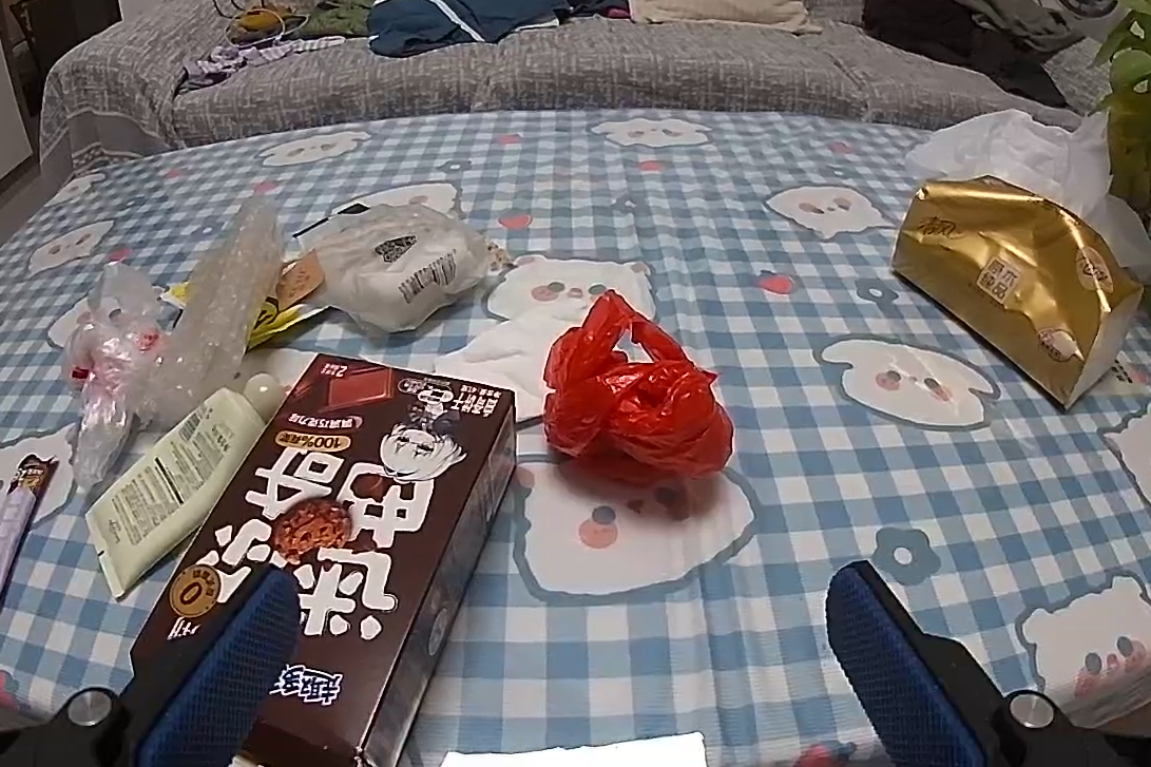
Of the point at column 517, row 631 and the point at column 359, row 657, the point at column 359, row 657 is higher.
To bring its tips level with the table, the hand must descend 104 mm.
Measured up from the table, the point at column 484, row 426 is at 45 mm.
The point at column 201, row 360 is 45 mm above the table.
